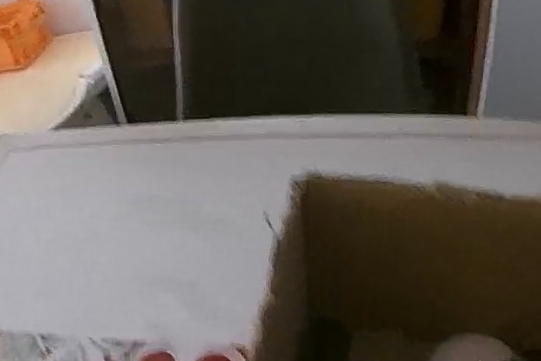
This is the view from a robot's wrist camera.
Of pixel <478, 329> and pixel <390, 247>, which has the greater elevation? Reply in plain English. The one that's higher is pixel <390, 247>.
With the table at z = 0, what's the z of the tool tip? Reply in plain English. The tool tip's height over the table is 9.0 in.
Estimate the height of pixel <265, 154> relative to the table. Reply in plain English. Pixel <265, 154> is 0.0 in above the table.
